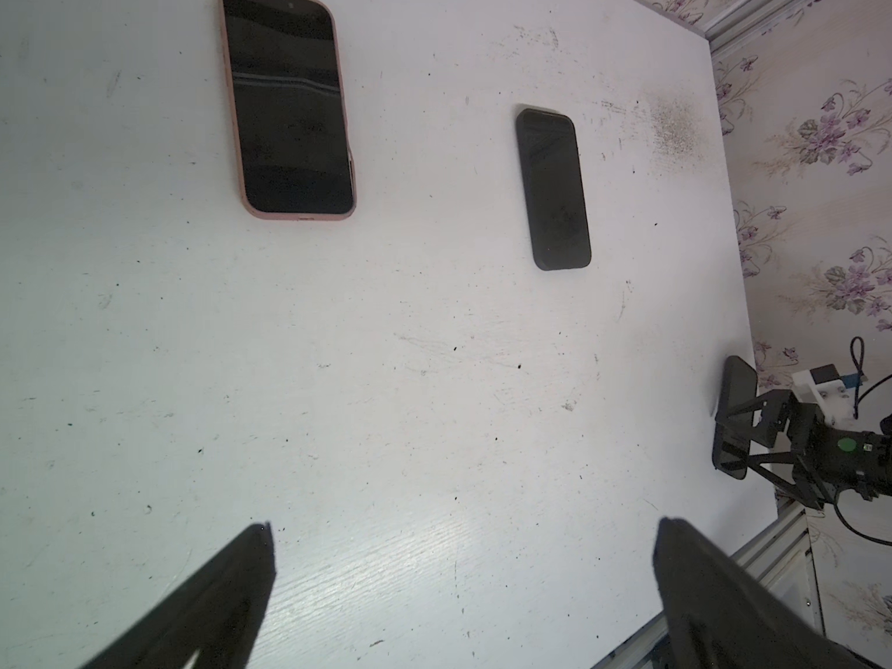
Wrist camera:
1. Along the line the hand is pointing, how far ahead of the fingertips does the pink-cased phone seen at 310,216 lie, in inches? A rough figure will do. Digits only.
9
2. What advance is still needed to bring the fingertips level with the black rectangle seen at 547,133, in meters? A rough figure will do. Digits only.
0.37
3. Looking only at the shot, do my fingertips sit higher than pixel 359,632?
yes
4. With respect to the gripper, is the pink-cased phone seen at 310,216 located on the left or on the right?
left
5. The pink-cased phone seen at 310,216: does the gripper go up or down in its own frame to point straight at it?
up
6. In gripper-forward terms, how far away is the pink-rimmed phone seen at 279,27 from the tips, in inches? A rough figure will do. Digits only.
11
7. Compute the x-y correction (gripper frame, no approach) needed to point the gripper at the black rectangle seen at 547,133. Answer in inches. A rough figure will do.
right by 3, then up by 3
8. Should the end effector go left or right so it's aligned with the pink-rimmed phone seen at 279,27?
left
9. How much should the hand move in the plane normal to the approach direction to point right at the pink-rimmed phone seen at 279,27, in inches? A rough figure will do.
left by 5, then up by 5
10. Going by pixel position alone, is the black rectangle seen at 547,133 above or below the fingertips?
above
